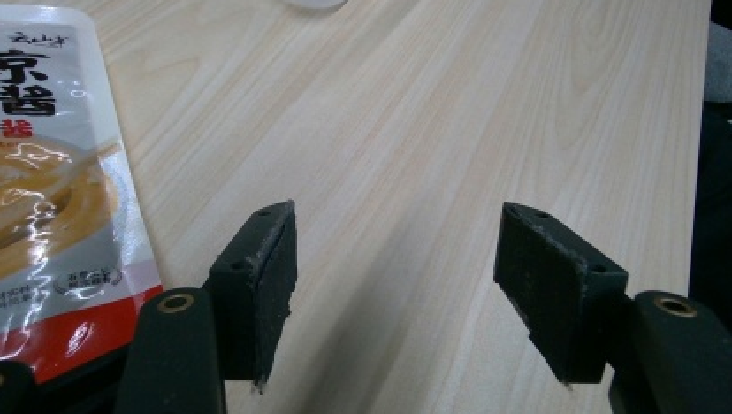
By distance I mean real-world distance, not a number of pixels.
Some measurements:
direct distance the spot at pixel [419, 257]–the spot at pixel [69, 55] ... 0.164 m.
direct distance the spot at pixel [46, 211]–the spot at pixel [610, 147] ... 0.235 m.
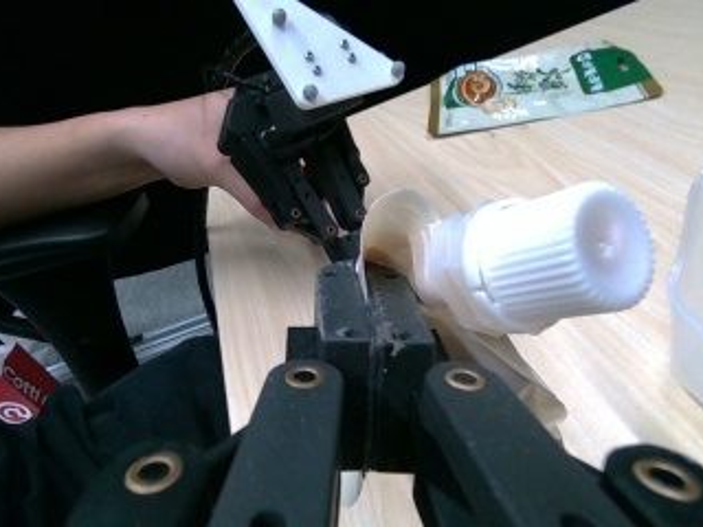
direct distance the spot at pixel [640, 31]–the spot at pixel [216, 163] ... 0.461 m.
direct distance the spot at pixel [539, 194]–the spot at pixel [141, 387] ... 0.312 m.
